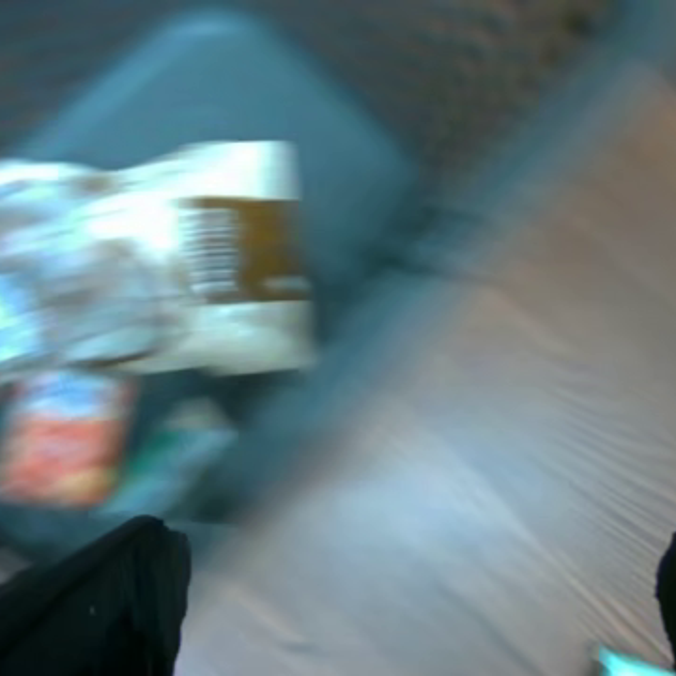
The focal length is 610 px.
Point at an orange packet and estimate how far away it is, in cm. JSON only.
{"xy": [66, 425], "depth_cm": 35.1}
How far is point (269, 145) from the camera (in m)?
0.41
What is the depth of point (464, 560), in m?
0.44
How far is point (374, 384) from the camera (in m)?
0.45
